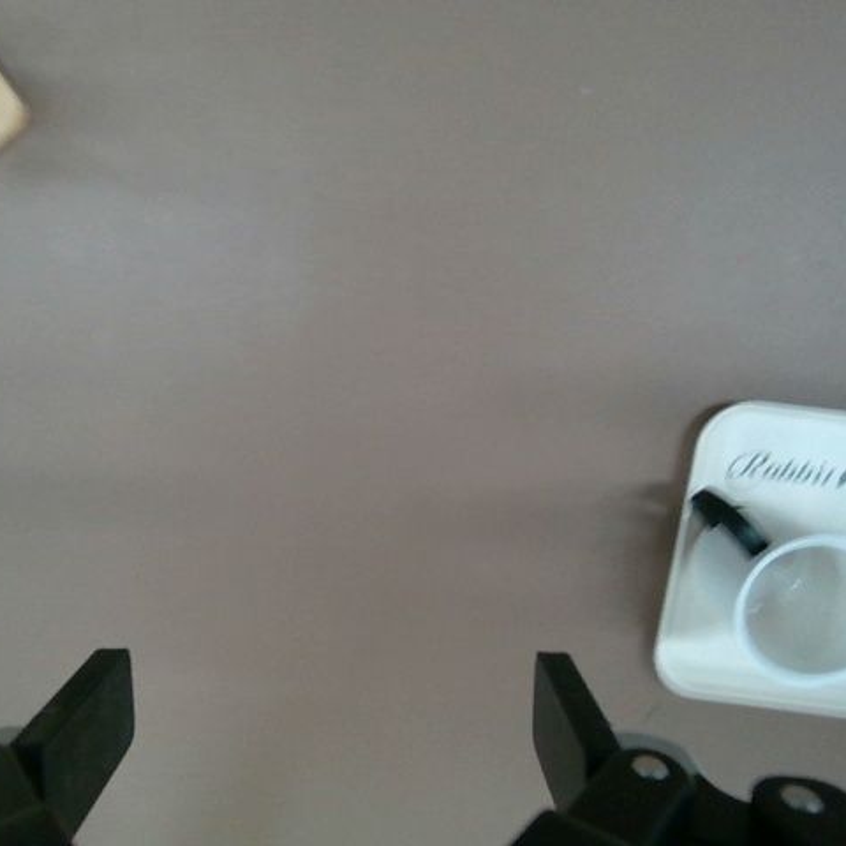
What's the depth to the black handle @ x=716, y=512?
17.2 inches
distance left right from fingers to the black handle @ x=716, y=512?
right by 9.0 inches
